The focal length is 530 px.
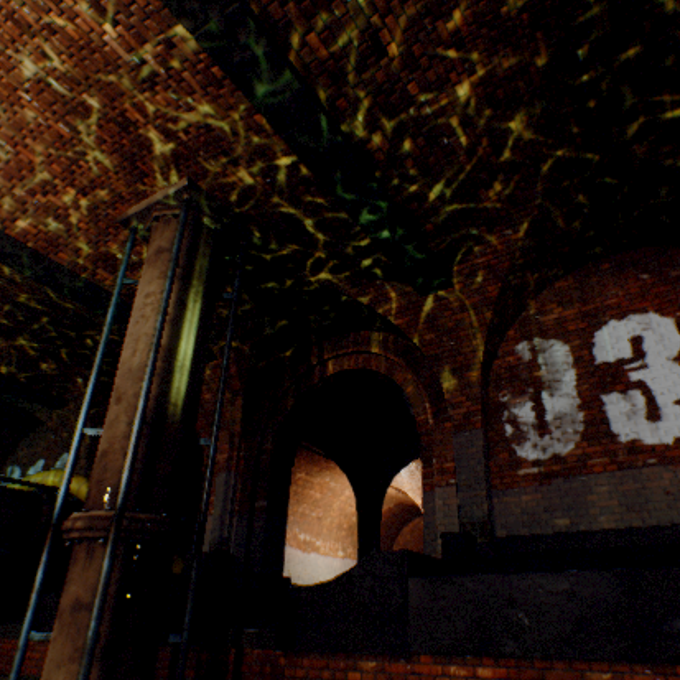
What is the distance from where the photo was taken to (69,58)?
575cm

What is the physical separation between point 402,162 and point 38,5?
389 centimetres

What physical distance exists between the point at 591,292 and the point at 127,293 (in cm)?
748

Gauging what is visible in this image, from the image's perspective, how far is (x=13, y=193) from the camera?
7.27 metres

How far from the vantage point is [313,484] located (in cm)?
1901

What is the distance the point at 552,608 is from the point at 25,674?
8.04 meters

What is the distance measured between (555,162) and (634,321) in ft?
8.63

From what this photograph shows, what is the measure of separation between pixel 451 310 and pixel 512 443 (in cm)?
225

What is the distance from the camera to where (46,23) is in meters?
5.43

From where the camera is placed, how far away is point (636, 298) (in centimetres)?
757

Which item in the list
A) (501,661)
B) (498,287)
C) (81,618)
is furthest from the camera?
(498,287)

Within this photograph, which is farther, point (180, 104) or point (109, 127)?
point (109, 127)

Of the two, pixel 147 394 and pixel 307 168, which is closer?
pixel 147 394

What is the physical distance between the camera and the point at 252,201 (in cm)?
735

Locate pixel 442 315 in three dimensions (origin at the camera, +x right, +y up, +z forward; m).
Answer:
(1.65, 0.37, 8.40)

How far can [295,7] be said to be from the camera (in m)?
4.95

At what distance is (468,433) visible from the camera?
787cm

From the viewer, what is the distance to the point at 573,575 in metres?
4.47

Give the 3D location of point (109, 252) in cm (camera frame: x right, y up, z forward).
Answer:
(-349, 130, 827)

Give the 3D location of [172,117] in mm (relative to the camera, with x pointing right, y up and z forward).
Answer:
(-1892, 2503, 6235)

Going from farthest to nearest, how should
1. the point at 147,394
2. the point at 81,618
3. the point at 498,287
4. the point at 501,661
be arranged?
1. the point at 498,287
2. the point at 147,394
3. the point at 81,618
4. the point at 501,661

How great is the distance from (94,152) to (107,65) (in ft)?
4.52

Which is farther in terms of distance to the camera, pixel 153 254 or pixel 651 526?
pixel 153 254
